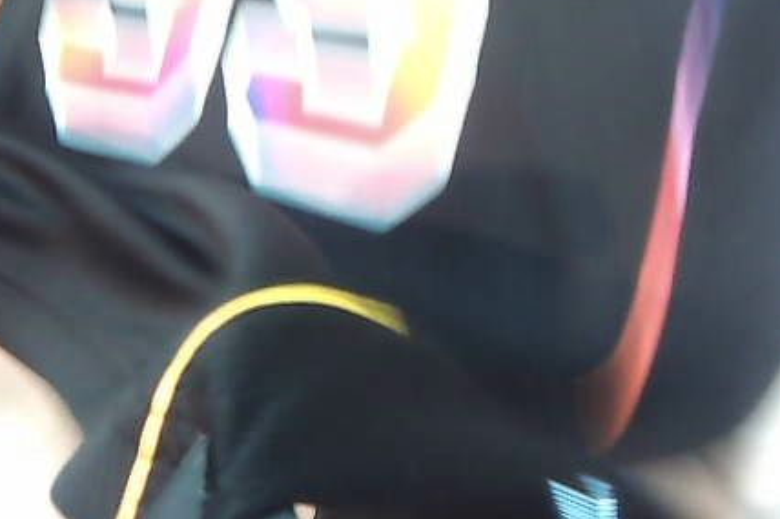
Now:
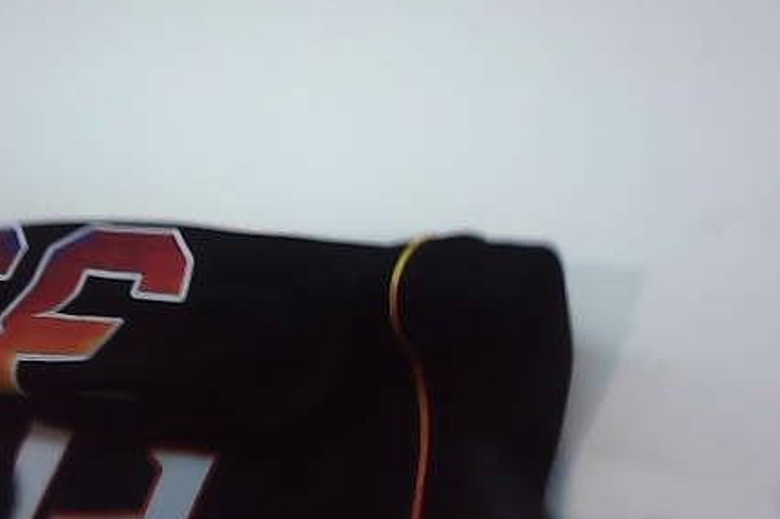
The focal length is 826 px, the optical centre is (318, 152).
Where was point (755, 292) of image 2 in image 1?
out of view
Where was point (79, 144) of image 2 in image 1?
out of view
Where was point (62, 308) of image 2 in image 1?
out of view
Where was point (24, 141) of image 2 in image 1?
out of view
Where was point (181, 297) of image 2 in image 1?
out of view
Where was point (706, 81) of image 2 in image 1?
out of view
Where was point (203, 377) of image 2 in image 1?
out of view
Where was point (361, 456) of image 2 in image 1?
out of view
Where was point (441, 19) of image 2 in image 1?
out of view
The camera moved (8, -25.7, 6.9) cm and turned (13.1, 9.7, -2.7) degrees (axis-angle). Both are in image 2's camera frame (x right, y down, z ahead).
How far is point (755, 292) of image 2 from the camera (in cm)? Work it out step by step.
Match in image 1: out of view, so can't triangulate
Estimated depth ~ 26.0 cm
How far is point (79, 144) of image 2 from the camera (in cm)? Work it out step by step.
Match in image 1: out of view, so can't triangulate
Estimated depth ~ 39.5 cm
